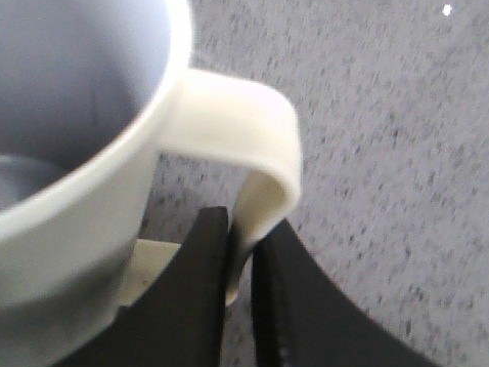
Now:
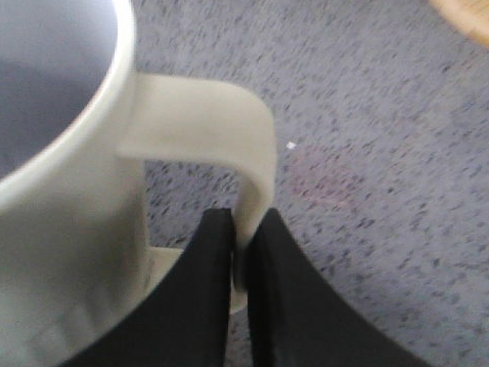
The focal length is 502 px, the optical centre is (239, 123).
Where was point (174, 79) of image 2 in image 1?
moved
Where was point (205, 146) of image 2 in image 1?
moved
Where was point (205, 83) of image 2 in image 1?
moved
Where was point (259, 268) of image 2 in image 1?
on the gripper
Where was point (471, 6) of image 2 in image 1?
out of view
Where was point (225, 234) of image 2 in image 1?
on the gripper
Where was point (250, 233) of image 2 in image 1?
on the gripper
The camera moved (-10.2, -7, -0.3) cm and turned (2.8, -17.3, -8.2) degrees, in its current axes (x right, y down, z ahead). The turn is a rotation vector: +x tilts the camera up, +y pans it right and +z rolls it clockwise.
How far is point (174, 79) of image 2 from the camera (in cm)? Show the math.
Same point in image 1: it moved, so can't triangulate
Depth: about 8.3 cm
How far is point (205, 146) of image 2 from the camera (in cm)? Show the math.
Same point in image 1: it moved, so can't triangulate
Depth: about 8.0 cm
